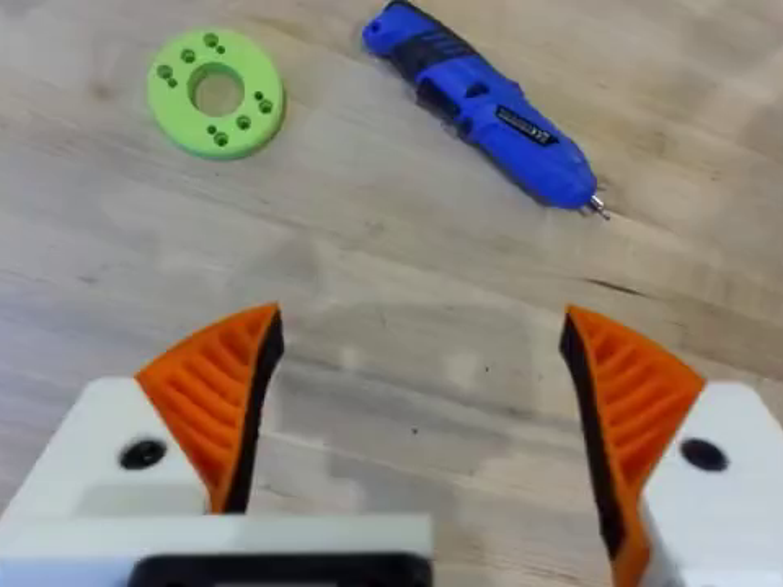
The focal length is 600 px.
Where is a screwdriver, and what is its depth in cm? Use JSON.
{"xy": [486, 105], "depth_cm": 43.7}
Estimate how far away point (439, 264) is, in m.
0.475
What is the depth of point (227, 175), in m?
0.446
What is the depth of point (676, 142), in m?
0.523
